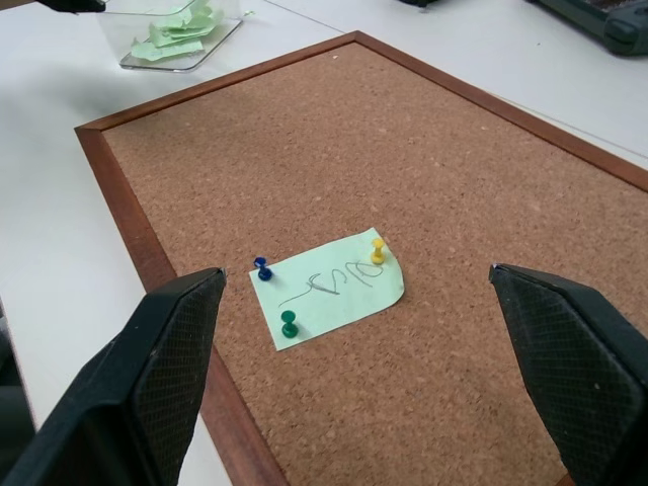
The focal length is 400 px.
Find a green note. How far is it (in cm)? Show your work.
Location: (330, 286)
Opposite edges: (264, 311), (397, 261)
Apparent span = sqrt((397 - 264)^2 + (311 - 261)^2) = 142 px
Real span ≈ 7.5 cm
Distance from the camera = focal length * real span / apparent span = 400 * 7.5 / 142 = 21.1 cm
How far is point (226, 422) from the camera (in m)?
0.16
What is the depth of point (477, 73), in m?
0.37
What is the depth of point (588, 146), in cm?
26.6
